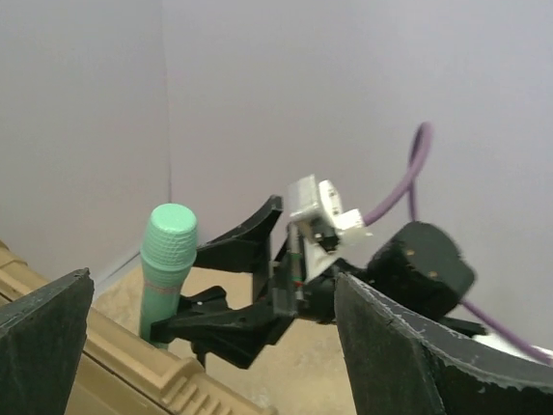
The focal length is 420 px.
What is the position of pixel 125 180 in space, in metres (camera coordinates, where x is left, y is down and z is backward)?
(0.283, -0.050, -0.754)

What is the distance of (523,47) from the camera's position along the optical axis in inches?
19.96

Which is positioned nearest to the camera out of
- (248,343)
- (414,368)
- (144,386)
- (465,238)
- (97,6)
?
(414,368)

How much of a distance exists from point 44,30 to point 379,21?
1.411ft

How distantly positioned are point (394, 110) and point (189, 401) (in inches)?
19.52

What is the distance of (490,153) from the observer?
1.867ft

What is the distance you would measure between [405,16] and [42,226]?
597mm

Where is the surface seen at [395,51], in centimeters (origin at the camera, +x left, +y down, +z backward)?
(-15.5, -20.5, -56.5)

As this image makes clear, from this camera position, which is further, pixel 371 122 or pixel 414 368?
pixel 371 122

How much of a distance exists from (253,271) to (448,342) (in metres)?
0.334

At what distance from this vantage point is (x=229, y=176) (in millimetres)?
803

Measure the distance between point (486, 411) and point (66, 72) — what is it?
621 millimetres

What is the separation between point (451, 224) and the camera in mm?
639

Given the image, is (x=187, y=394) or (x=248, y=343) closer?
(x=187, y=394)

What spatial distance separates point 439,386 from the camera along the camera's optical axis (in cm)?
7.7

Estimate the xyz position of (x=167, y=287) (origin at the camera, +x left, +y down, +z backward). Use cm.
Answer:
(9.0, 6.5, -33.2)

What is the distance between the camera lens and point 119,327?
10.67 inches

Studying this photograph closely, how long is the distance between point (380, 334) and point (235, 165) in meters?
0.694

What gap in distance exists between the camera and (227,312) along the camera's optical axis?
34.8cm

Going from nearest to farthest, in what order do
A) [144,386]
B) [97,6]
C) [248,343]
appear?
[144,386] → [248,343] → [97,6]

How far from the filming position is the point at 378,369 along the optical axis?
10.6 centimetres

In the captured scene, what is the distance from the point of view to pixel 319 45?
1.970ft

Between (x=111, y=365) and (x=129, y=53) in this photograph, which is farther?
(x=129, y=53)
